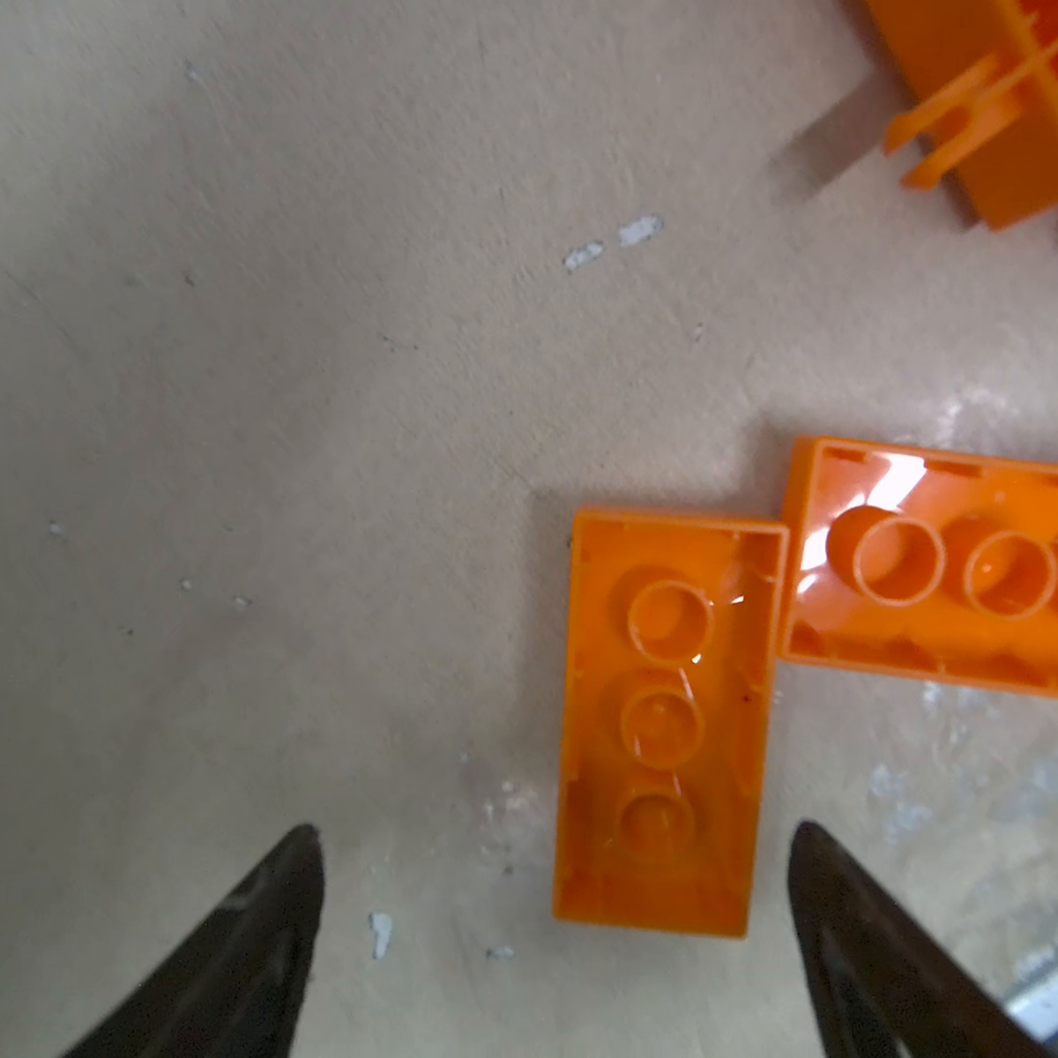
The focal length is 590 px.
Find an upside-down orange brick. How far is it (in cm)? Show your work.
Position in the image: (665, 725)
Opposite edges: (648, 927), (682, 516)
Size in the image = sqrt((682 - 648)**2 + (927 - 516)**2) = 412 px
True size ~ 6.4 cm
Distance = focal length * true size / size in the image = 590 * 6.4 / 412 = 9.2 cm
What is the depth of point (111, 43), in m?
0.097
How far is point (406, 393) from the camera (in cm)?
10.1
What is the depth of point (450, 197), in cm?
9.7
